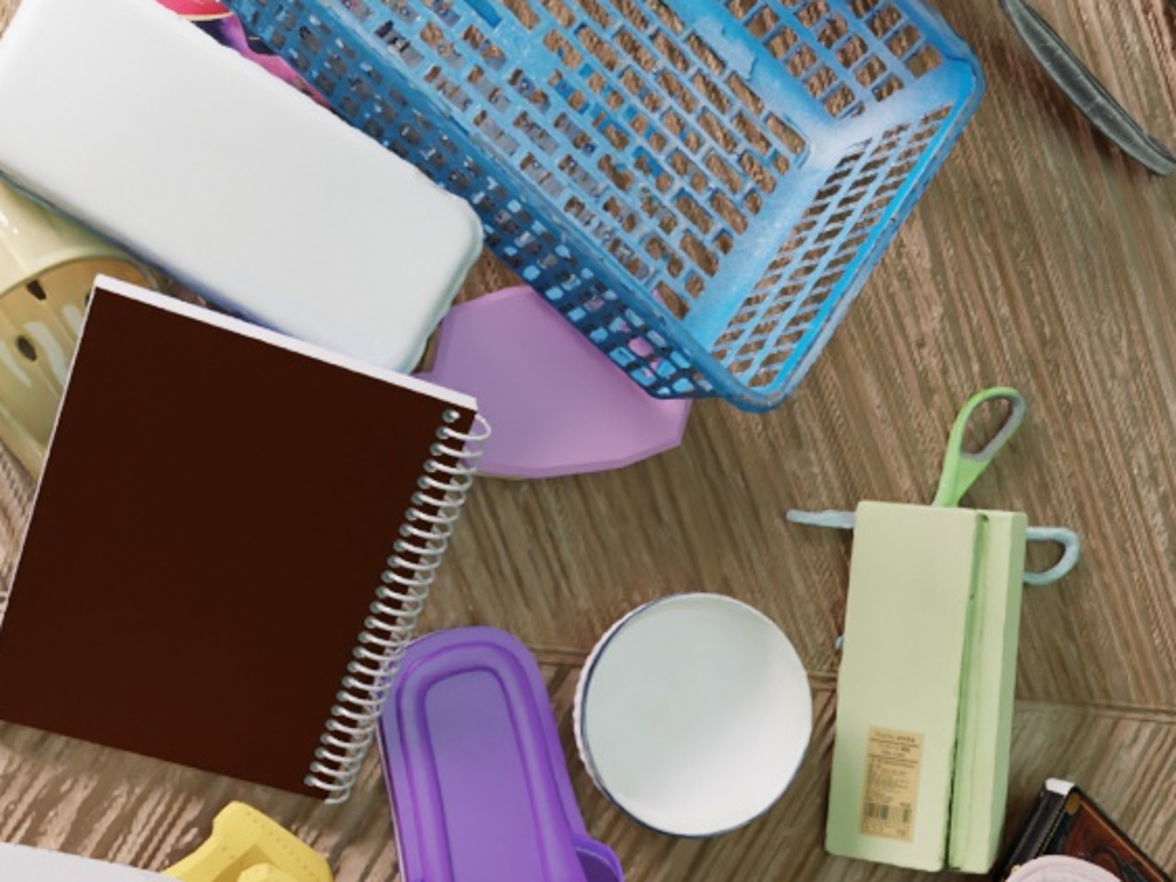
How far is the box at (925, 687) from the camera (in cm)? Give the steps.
Edge pixels: (939, 505), (911, 868)
True span ≈ 19.0 cm
Span in the image = √((939 - 911)² + (868 - 505)²) = 364 px
Focal length ≈ 1910 px
Depth = focal length × true span / span in the image = 1910 × 19.0 / 364 = 99.7 cm
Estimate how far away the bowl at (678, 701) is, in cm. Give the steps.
Edge pixels: (692, 593), (692, 838)
True span ≈ 12.0 cm
Span in the image = 838 - 593 = 245 px
Depth = focal length × true span / span in the image = 1910 × 12.0 / 245 = 93.6 cm
